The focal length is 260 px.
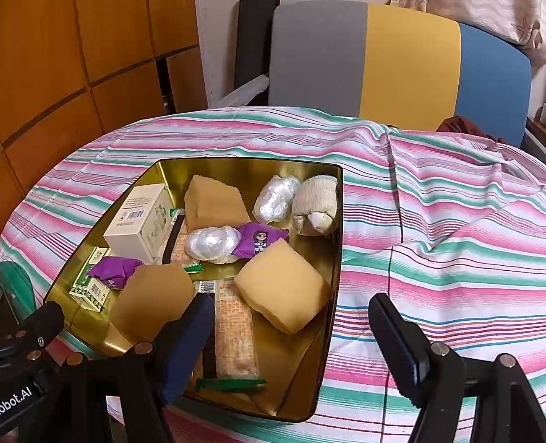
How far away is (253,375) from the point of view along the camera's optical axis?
155 mm

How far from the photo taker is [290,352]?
0.191 metres

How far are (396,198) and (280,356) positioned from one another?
9.63 inches

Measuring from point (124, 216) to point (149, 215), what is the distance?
1.34 inches

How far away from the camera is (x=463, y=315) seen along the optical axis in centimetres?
18.8

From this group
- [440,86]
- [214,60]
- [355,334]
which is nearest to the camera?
[355,334]

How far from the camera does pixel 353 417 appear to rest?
0.142 meters

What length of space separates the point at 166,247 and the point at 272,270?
5.09 inches

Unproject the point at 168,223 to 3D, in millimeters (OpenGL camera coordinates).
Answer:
(-124, -2, -287)

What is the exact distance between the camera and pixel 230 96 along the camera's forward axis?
2.501ft

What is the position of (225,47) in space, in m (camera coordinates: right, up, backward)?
(-0.266, 0.922, -1.122)

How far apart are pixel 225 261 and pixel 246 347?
9.4 cm

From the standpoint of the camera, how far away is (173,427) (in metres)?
0.144

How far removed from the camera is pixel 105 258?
0.725 feet

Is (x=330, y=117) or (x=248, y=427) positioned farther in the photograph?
(x=330, y=117)

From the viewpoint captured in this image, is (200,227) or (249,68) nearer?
(200,227)

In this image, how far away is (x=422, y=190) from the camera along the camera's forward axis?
0.346 metres
